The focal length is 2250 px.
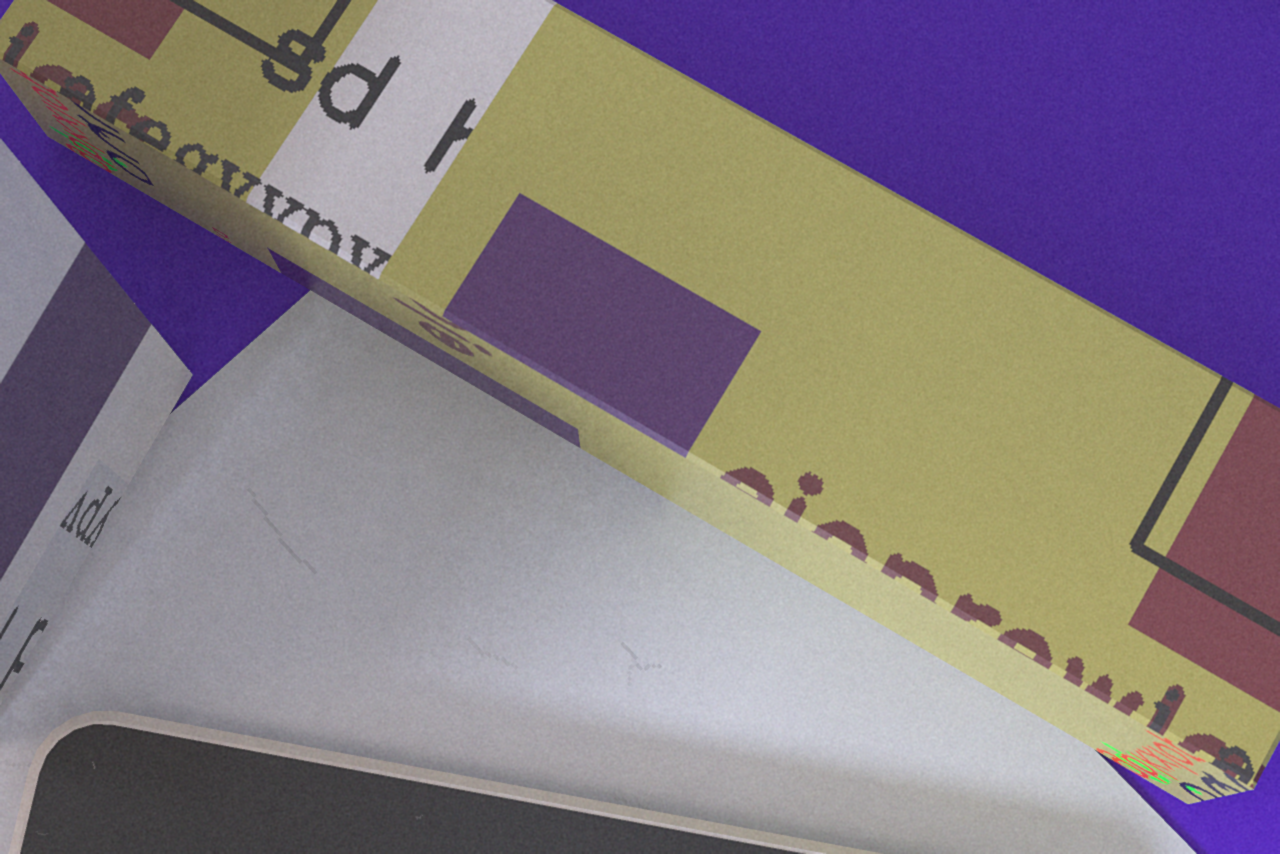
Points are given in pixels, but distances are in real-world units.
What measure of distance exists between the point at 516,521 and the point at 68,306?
0.263 ft

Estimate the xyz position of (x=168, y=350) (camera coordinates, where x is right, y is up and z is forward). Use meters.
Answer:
(-0.066, 0.011, 0.315)

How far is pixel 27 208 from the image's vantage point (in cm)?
24.7

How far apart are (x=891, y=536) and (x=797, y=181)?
0.049 m

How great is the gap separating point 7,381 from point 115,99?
5.4 centimetres

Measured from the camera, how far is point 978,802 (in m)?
0.318

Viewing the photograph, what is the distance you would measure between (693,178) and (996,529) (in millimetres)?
61

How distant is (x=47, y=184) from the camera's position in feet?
1.113

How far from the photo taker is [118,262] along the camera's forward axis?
33.6 cm

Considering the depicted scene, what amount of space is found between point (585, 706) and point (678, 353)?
5.7 cm

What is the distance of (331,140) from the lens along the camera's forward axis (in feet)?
0.990

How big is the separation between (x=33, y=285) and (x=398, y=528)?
0.271ft

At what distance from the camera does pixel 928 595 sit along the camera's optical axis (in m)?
0.289

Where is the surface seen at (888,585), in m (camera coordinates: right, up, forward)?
(0.033, -0.021, 0.295)

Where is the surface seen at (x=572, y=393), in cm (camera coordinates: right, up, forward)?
(-0.9, 0.4, 29.6)

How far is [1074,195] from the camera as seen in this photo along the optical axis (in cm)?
33.9

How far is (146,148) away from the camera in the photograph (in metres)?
0.305

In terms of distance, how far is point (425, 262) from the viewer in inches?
11.74
